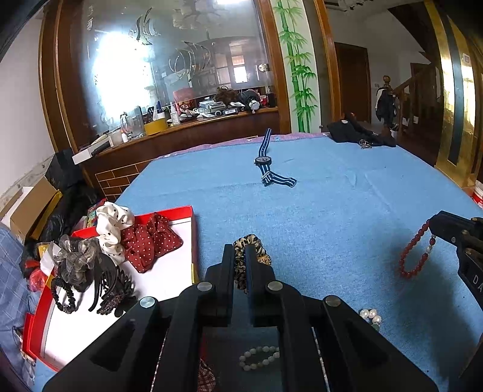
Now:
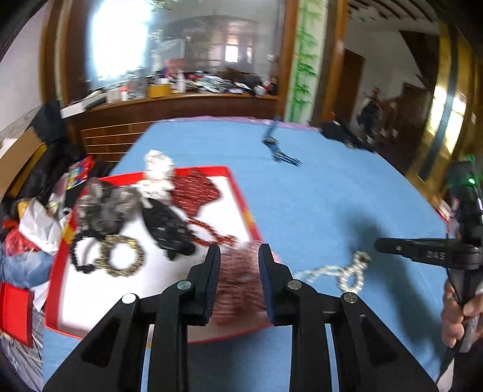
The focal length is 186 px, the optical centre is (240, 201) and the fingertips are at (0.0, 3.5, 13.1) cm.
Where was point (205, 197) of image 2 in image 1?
[159, 246]
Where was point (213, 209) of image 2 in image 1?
[167, 260]
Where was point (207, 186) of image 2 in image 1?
[163, 233]
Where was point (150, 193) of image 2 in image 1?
[102, 247]
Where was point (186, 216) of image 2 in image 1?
[135, 270]
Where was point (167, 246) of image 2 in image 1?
[108, 303]
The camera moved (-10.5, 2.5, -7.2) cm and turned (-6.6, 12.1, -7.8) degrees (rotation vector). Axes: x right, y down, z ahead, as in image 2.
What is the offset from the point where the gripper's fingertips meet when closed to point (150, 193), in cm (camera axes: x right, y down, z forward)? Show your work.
Match in image 1: (102, 247)
Lens distortion: too large to triangulate
Estimated depth ~ 22.3 cm
Right of the camera ~ -11.7 cm
Down from the camera ~ -1.1 cm
From the fingertips = (right, down, depth) - fingertips = (-11.7, -1.1, 22.3) - (0.0, 3.5, 13.1) = (-11.7, -4.6, 9.2) cm
Between the fingers? no
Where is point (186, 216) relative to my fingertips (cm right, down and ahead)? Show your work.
Match in image 1: (135, 270)
Lens distortion: too large to triangulate
Estimated depth ~ 25.2 cm
Right of the camera ~ -7.5 cm
Down from the camera ~ 2.1 cm
From the fingertips = (right, down, depth) - fingertips = (-7.5, 2.1, 25.2) - (0.0, 3.5, 13.1) = (-7.5, -1.4, 12.1) cm
Between the fingers? no
